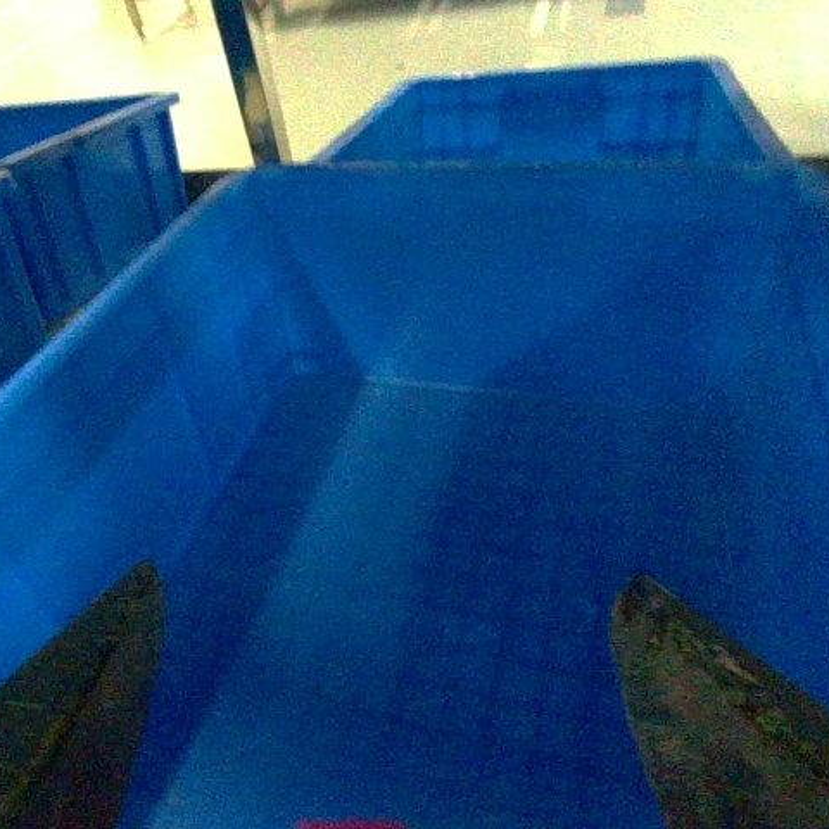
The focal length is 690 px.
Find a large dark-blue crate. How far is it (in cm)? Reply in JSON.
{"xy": [679, 107], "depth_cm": 70.6}
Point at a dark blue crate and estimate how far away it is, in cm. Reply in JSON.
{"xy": [506, 405], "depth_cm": 47.6}
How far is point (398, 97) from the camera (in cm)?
72.4
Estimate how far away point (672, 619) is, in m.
0.088
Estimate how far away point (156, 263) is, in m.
0.361
